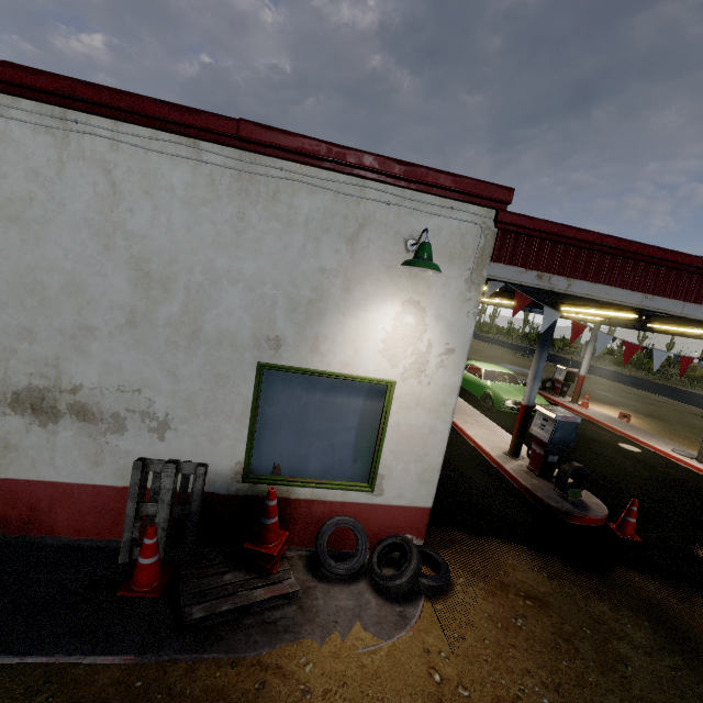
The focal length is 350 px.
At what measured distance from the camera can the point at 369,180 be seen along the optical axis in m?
3.97

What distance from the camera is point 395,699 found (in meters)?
3.22

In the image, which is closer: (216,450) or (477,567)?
(216,450)

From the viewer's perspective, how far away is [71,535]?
4281 millimetres

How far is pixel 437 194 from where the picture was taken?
4.06m

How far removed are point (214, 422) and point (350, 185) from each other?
3.21 meters

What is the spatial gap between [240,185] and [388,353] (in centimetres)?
254

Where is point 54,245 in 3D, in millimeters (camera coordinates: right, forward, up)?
(-3084, 3648, 1100)

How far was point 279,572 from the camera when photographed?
421cm

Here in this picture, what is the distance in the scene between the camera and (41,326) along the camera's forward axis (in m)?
3.78

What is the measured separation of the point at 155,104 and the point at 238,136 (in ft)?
2.69

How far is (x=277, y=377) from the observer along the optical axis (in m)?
4.32

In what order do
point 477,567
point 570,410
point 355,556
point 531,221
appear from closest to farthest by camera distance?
point 531,221
point 355,556
point 477,567
point 570,410

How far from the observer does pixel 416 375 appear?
14.9 feet

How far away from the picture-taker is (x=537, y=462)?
8.00 meters

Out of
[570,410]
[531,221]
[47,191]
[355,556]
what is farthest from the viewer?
[570,410]

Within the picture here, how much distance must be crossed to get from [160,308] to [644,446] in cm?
1539

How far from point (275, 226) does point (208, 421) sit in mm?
2425

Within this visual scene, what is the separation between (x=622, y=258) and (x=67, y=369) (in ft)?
22.7

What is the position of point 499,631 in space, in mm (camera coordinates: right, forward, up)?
(1721, 4094, -3256)

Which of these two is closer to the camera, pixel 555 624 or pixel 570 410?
pixel 555 624

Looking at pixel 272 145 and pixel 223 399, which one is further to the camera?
pixel 223 399

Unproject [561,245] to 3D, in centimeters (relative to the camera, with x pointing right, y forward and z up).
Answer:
(269, 449, 135)
